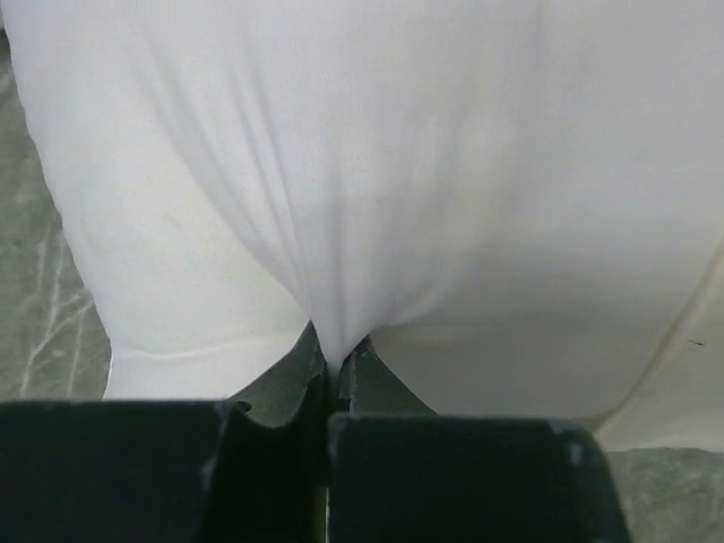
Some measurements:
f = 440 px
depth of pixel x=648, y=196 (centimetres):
17.3
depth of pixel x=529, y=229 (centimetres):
17.4
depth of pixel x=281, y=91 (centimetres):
16.7
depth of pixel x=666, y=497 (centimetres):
33.0
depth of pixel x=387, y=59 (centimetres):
16.6
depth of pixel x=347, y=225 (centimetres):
16.6
